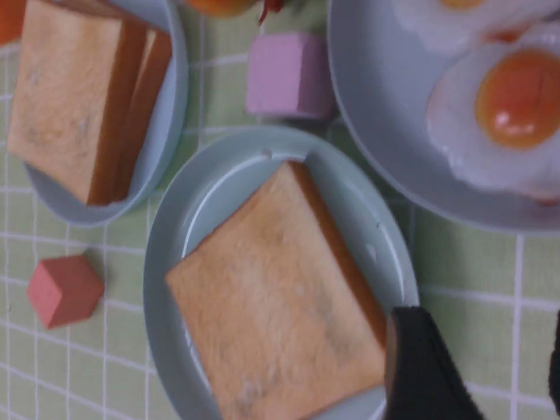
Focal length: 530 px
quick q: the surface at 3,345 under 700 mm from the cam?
yes

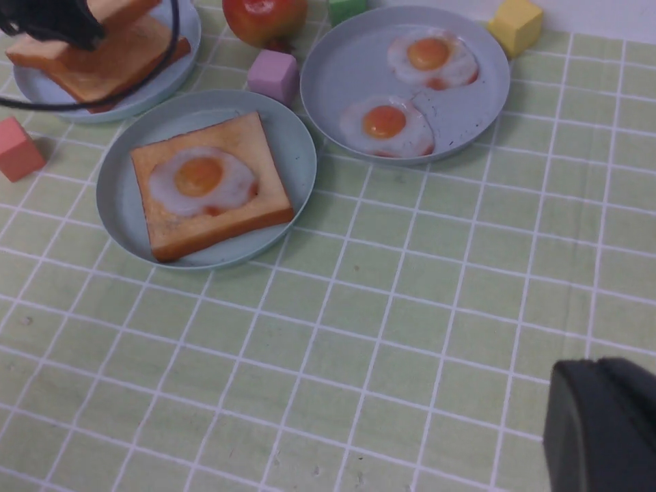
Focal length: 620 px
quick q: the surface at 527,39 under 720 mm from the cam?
yes

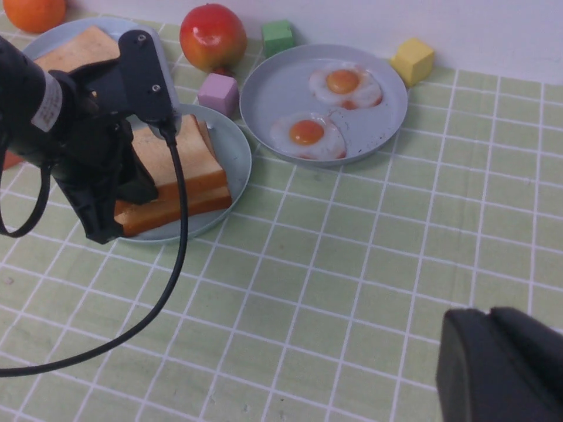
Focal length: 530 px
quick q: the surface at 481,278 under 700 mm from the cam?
yes

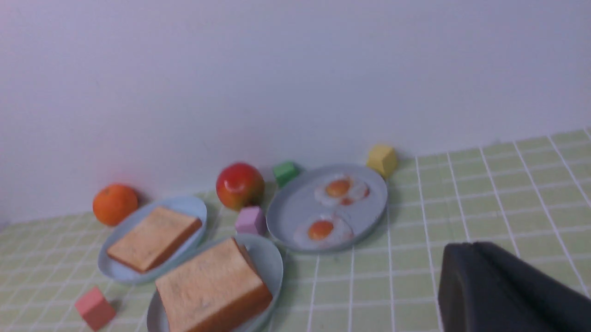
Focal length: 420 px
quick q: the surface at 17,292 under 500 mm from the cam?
no

